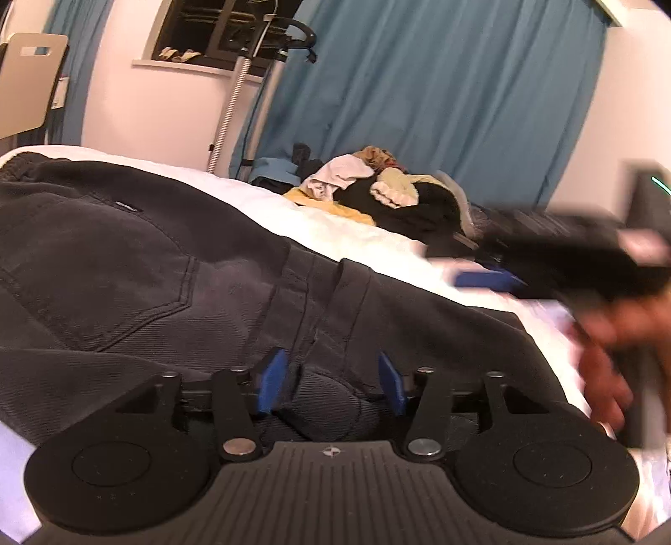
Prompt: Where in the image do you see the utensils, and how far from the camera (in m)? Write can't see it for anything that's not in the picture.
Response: can't see it

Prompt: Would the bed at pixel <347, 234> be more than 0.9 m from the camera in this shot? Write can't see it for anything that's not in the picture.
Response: No

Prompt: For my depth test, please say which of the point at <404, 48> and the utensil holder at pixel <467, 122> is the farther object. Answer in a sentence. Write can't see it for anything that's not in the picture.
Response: can't see it

